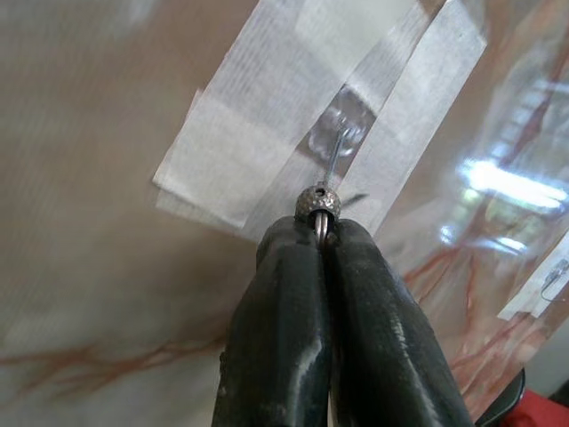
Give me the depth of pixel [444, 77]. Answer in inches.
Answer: It's 4.9in away.
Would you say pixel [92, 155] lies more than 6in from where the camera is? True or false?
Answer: false
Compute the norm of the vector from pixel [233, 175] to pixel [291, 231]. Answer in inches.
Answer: Around 0.9in.
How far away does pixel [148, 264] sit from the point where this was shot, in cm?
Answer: Close to 10.1cm.
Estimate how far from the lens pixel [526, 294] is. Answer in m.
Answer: It's about 0.289m away.
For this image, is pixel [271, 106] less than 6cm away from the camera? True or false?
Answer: false
